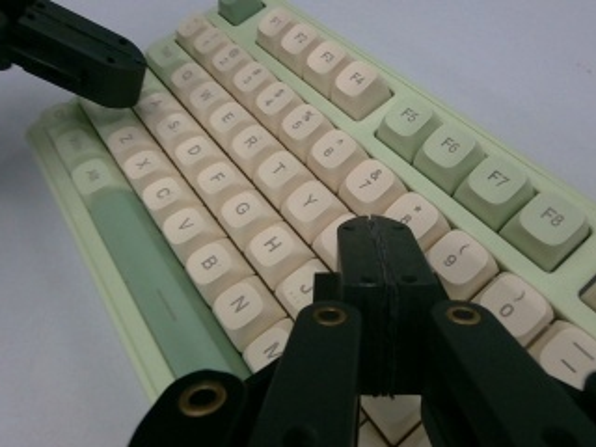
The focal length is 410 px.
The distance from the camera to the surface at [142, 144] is 6.8 inches.
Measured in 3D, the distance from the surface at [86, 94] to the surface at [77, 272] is 3.0 inches.
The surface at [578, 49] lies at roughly 7.5 inches from the camera.
